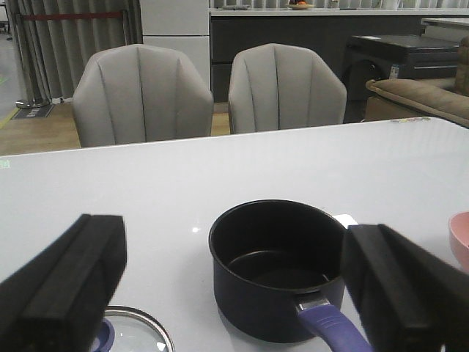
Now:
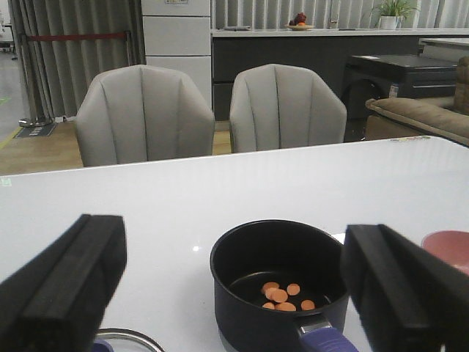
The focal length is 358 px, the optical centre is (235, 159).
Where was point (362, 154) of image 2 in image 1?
[362, 135]
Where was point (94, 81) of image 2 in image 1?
[91, 61]
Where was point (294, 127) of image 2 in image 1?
[293, 108]
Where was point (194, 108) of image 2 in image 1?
[192, 88]
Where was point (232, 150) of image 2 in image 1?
[231, 131]
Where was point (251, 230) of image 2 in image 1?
[250, 210]
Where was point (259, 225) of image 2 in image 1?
[257, 205]
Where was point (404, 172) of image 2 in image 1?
[404, 153]
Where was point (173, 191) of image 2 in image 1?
[172, 171]
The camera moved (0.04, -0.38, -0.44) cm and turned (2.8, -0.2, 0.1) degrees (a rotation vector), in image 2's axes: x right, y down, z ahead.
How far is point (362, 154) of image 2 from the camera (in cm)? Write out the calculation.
Match in image 1: (362, 135)
Lens distortion: small
Corrected for the turn = (362, 135) rotated by (-2.8, 0.2, -0.1) degrees = (363, 152)
Disparity in y = 152 - 154 = -2 px, too small to triangulate
Depth ~ 97.7 cm
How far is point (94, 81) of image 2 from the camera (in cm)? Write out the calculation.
Match in image 1: (91, 61)
Lens distortion: small
Corrected for the turn = (91, 61) rotated by (-2.8, 0.2, -0.1) degrees = (94, 80)
Disparity in y = 80 - 81 = -1 px, too small to triangulate
Depth ~ 130.0 cm
